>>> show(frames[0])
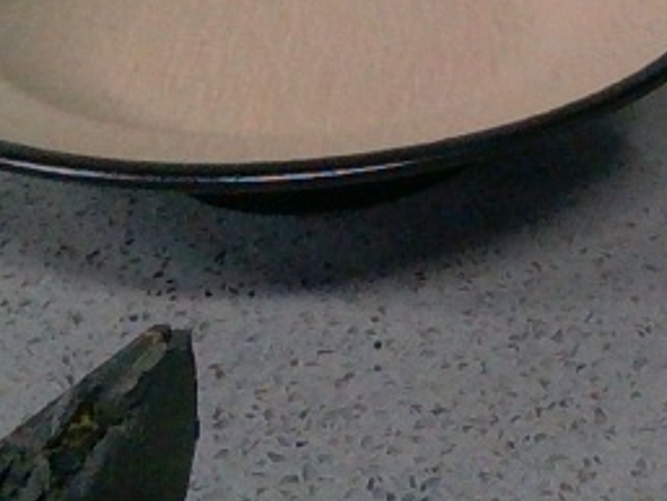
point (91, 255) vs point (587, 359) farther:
Point (91, 255).
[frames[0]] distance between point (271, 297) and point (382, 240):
3 cm.
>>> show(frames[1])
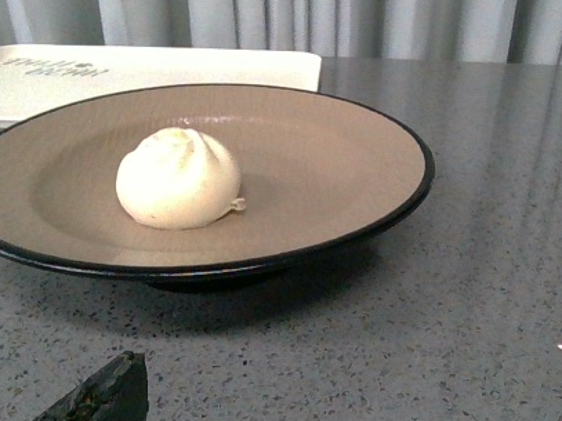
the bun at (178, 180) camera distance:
24 cm.
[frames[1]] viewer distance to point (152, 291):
25 cm.
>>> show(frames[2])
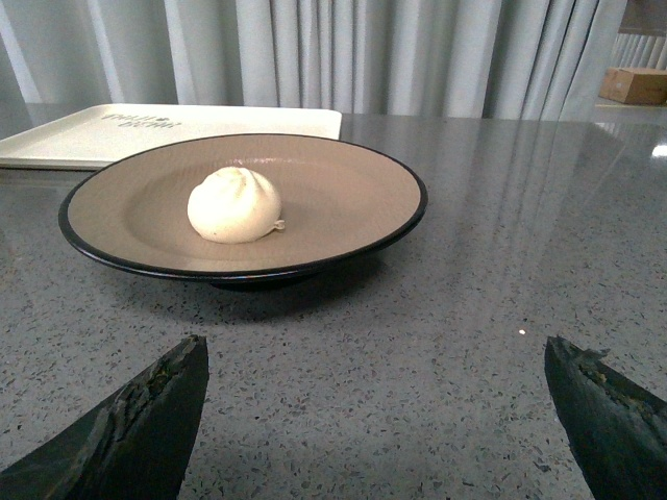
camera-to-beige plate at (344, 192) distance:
31 cm.
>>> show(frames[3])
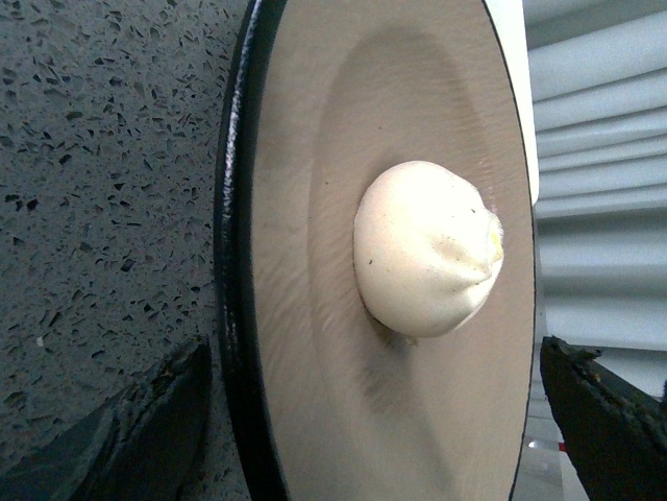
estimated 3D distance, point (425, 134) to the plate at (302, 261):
11 cm.
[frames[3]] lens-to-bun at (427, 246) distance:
11 cm.
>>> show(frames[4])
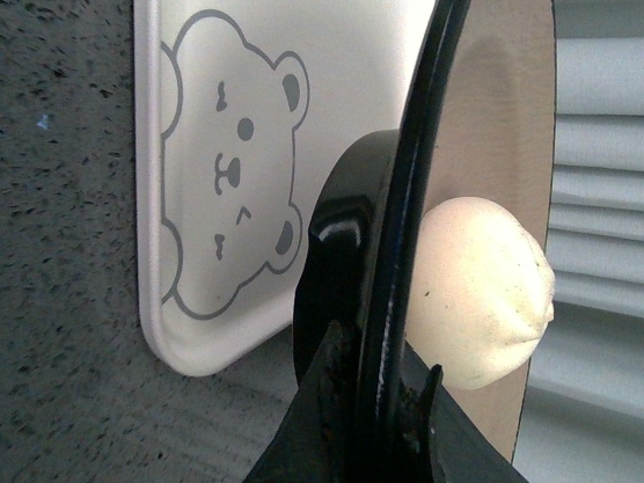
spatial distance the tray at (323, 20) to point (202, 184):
11 cm.
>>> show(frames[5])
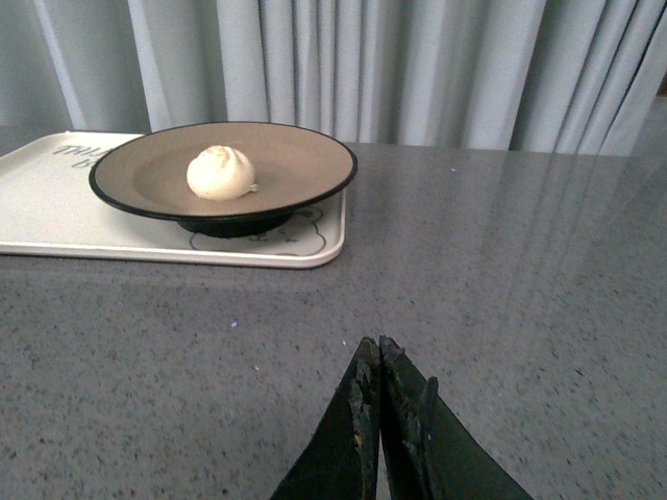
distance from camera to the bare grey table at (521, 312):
28 cm.
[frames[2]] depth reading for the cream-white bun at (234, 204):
24 cm.
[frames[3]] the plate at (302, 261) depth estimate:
8 cm.
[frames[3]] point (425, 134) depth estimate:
17 cm.
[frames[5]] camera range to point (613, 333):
27 cm.
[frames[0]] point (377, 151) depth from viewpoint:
18 cm.
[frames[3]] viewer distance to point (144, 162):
10 cm.
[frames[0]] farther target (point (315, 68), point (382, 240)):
Point (315, 68).
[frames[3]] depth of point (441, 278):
11 cm.
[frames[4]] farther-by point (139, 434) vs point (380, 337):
9 cm.
